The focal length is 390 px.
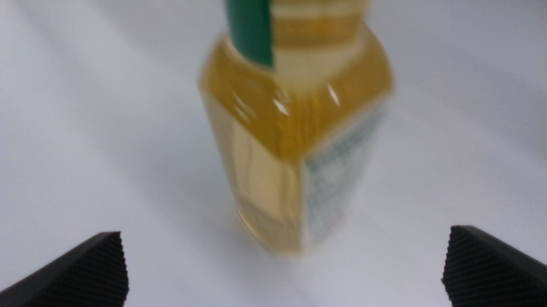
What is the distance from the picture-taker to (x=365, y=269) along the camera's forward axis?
0.220 m

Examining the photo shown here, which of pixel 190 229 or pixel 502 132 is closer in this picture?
pixel 190 229

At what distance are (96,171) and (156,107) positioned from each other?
2.43 inches

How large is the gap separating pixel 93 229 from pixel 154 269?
4.6 cm

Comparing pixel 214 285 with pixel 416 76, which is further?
pixel 416 76

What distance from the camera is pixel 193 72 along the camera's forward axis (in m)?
0.299

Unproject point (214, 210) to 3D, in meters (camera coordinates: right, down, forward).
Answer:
(-0.033, 0.034, 0.239)

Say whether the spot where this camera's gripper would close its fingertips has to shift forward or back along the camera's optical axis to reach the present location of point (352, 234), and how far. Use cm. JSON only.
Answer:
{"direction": "forward", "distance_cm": 11.2}

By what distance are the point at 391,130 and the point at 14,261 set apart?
0.249 m

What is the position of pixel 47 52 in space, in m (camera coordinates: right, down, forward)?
(-0.174, -0.081, 0.306)

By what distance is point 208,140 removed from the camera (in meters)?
0.265

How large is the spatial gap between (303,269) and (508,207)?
0.438 feet

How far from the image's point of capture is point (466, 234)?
4.21 inches

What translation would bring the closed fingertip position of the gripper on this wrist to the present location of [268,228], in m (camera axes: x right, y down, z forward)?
(-0.007, 0.012, 0.114)

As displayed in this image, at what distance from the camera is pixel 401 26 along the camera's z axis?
32.9cm

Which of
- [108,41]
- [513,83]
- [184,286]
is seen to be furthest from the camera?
[108,41]

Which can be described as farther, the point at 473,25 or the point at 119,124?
the point at 473,25

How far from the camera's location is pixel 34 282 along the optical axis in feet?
0.284

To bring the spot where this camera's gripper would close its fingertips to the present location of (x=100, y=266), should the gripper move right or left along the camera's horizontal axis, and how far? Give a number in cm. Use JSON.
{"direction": "left", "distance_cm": 5.2}

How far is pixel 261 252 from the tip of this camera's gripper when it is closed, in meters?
0.111

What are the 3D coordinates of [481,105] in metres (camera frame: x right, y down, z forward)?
(0.156, -0.037, 0.283)

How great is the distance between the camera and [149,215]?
236mm

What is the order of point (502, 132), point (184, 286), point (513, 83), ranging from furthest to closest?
point (513, 83)
point (502, 132)
point (184, 286)

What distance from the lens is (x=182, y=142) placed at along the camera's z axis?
0.865ft

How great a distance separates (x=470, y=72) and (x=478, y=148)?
7.3 cm

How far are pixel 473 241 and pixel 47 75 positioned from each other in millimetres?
304

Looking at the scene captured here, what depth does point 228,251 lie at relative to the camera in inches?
8.92
